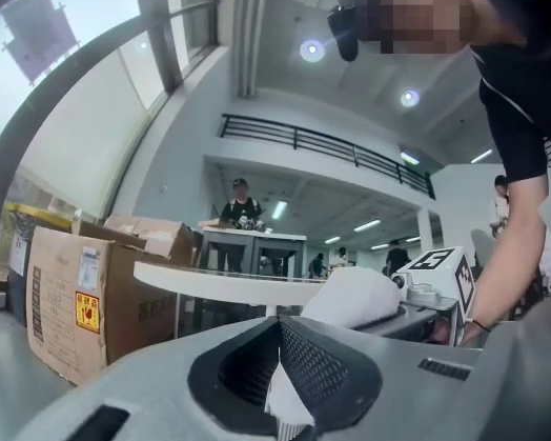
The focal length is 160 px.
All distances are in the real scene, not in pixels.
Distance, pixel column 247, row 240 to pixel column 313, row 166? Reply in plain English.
Straight-line distance, pixel column 247, row 240 to pixel column 313, row 166: 7.8 ft.
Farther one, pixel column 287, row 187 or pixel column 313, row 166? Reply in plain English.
Comparing how far pixel column 287, row 187 and pixel column 313, row 166 are from the camera, the farther is pixel column 287, row 187.
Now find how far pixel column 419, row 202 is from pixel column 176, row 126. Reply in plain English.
Between pixel column 176, row 126 and pixel column 419, row 202, the distance is 17.5 ft.
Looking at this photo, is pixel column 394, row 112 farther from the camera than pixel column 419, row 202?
Yes.
